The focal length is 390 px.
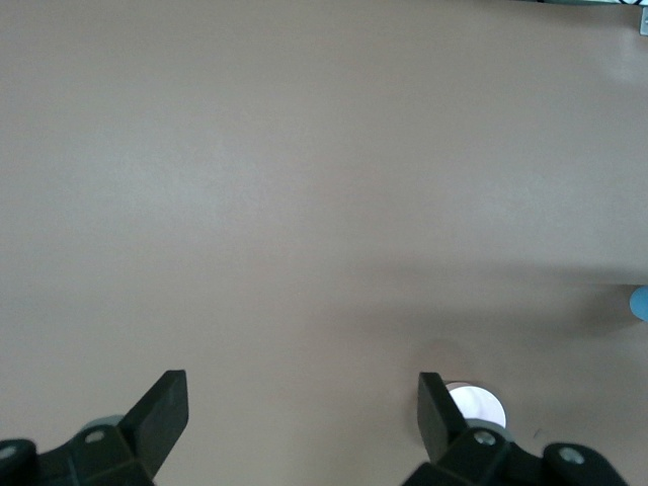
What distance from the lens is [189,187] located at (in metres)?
0.602

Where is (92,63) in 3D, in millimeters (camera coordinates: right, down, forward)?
(-353, -277, 586)

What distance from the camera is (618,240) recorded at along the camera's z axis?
0.628 metres

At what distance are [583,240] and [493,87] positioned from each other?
284 millimetres

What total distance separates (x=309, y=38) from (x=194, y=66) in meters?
0.178

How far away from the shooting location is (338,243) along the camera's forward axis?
2.018 ft

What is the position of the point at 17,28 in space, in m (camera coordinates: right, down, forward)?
(-0.458, -0.323, 0.579)

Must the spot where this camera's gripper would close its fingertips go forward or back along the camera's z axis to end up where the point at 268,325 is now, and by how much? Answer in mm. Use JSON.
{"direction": "forward", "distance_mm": 456}

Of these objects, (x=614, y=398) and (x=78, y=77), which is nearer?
(x=78, y=77)

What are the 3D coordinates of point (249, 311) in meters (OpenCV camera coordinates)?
(-0.122, 0.101, 0.618)

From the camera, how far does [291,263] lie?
61.5 cm

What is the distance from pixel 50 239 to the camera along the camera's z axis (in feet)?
1.971

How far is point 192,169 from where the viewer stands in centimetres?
60.1

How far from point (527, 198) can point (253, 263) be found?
444 mm

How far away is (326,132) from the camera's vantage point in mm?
603

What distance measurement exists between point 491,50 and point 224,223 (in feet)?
1.617

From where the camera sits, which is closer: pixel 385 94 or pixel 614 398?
pixel 385 94

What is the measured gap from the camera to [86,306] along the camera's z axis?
1.999 ft

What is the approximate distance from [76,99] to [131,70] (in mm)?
94

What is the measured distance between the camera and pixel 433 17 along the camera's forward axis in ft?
1.957

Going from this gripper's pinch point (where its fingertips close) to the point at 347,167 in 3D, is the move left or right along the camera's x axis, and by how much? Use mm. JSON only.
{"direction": "right", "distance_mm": 42}

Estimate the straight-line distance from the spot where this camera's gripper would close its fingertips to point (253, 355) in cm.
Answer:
48.3

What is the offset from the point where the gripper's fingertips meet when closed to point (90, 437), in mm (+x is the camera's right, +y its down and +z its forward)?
(-53, -12, -61)

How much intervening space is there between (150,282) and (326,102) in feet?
1.282

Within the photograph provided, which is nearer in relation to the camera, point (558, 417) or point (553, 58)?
point (553, 58)
